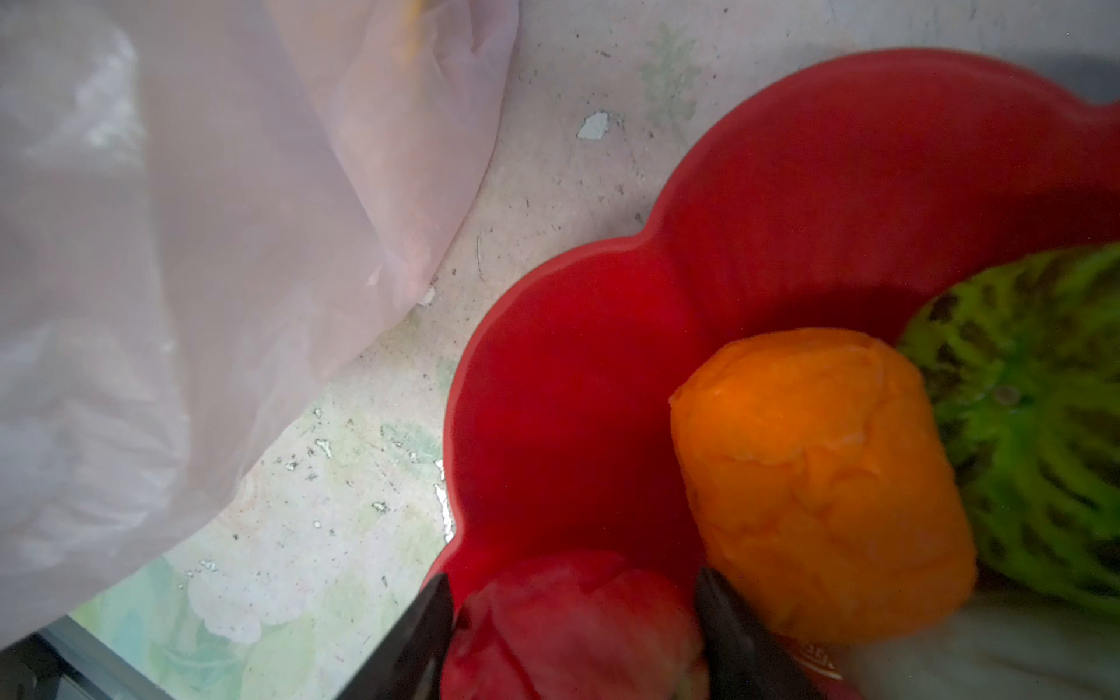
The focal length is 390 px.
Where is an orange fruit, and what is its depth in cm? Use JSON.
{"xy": [818, 472], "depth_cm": 7.4}
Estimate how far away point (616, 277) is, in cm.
10.4
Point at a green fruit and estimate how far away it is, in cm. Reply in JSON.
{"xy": [1012, 343], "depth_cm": 7.5}
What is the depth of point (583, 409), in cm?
12.2
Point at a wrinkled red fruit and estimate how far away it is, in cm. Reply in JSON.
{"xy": [581, 625], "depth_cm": 7.1}
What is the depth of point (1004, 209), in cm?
9.1
